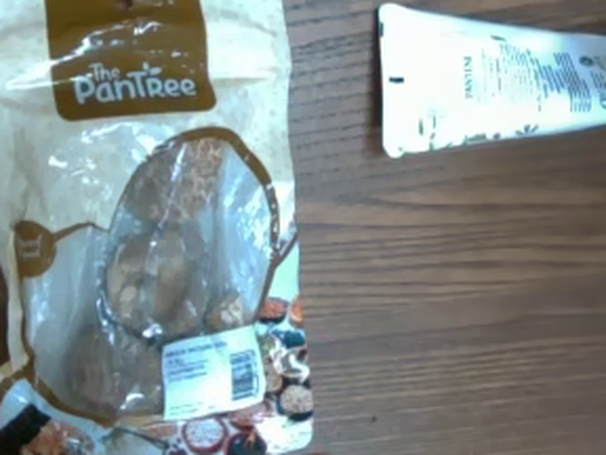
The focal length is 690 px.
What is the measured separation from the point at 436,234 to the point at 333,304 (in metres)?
0.066

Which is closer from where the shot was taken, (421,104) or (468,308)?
(421,104)

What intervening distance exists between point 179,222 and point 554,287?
21.1 cm

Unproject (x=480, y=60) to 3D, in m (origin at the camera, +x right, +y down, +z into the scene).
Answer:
(0.087, -0.082, 0.335)

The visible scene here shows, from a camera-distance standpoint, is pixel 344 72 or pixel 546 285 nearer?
pixel 344 72

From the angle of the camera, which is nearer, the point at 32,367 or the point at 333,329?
the point at 32,367

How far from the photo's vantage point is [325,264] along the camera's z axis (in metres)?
0.351

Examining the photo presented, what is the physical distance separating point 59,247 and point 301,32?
15.5 cm

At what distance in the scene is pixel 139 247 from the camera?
30.0cm

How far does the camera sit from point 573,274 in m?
0.386

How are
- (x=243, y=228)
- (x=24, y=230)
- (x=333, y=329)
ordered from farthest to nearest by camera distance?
1. (x=333, y=329)
2. (x=243, y=228)
3. (x=24, y=230)

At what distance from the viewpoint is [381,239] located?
0.357 m

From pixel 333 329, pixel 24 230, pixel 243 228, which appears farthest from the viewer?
pixel 333 329

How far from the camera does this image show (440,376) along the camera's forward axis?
0.373 meters

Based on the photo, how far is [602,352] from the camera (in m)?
0.395

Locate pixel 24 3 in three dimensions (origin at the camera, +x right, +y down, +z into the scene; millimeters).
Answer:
(-121, -97, 286)

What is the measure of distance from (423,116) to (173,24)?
12.6 centimetres

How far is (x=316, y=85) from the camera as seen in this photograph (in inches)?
13.39

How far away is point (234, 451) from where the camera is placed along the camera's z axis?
0.332 m

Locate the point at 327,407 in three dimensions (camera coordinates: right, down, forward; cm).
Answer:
(1.2, 9.2, 35.9)

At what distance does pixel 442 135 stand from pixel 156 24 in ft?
0.476

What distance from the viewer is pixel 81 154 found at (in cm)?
28.3

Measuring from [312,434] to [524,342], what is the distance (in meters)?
0.127
